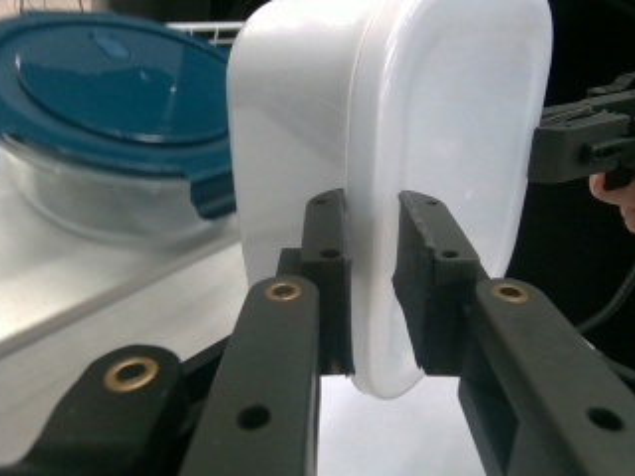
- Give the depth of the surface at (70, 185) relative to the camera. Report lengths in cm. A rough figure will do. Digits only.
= 20
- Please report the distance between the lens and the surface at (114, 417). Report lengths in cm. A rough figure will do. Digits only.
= 5
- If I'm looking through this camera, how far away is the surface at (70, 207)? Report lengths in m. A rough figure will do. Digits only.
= 0.22
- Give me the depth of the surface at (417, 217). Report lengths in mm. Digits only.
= 98
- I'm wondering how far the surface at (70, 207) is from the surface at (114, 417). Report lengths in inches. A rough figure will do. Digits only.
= 8
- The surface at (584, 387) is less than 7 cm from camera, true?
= Yes.
